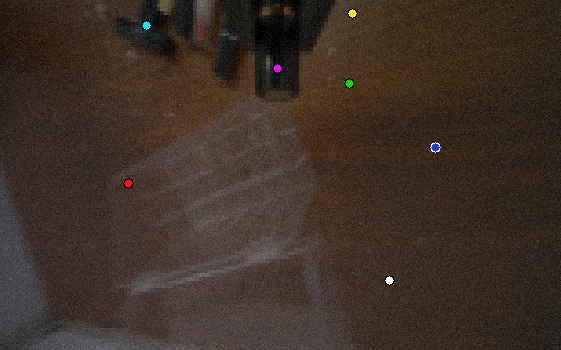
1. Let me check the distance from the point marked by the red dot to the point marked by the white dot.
The straight-line distance between the point marked by the red dot and the point marked by the white dot is 0.361 meters.
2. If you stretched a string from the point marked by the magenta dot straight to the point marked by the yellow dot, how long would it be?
The distance of the point marked by the magenta dot from the point marked by the yellow dot is about 0.148 meters.
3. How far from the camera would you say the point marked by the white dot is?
The distance between the lens and the point marked by the white dot is 0.207 meters.
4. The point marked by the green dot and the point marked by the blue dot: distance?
distance from the point marked by the green dot to the point marked by the blue dot is roughly 0.093 meters
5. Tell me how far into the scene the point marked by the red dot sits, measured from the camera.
The range from the camera to the point marked by the red dot is 0.293 meters.
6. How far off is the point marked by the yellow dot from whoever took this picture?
The distance between the camera and the point marked by the yellow dot comes out to 0.175 meters.
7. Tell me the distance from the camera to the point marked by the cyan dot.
The point marked by the cyan dot sits 0.236 meters from the camera.
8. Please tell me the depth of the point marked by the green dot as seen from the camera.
The camera sees the point marked by the green dot at a depth of 0.185 meters.
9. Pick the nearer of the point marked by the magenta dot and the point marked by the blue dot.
Out of the point marked by the magenta dot and the point marked by the blue dot, closest to the camera is the point marked by the magenta dot.
